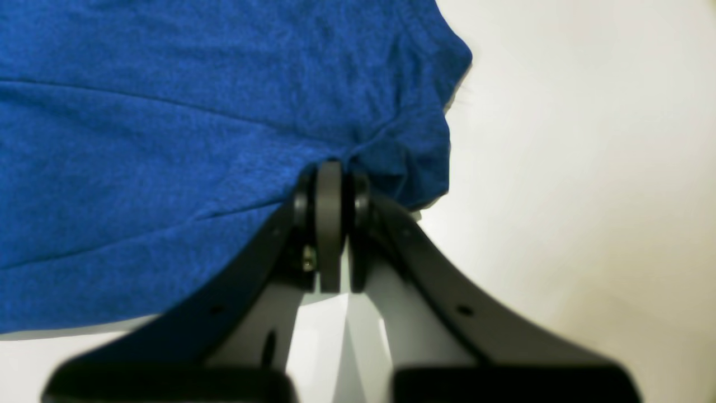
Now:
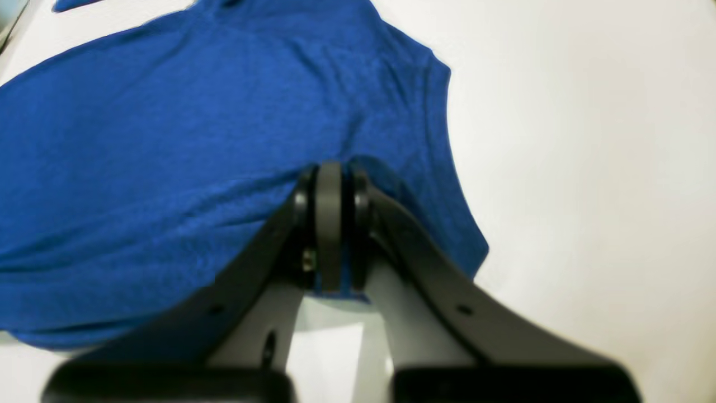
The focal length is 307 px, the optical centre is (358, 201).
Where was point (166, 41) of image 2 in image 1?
out of view
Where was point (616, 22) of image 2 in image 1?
out of view
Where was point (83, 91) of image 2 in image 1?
out of view
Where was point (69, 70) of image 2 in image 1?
out of view
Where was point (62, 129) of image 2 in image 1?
out of view
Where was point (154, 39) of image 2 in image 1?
out of view
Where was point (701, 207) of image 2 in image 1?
out of view
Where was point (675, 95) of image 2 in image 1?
out of view
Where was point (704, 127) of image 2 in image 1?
out of view
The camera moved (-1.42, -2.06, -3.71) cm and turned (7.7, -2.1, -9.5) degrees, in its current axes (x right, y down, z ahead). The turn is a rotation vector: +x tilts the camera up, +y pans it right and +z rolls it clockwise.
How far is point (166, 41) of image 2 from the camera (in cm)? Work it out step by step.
Same point in image 1: out of view, so can't triangulate
Depth by eye ≈ 39.1 cm
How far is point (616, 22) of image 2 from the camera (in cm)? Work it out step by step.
Same point in image 1: out of view, so can't triangulate
Depth by eye ≈ 28.6 cm
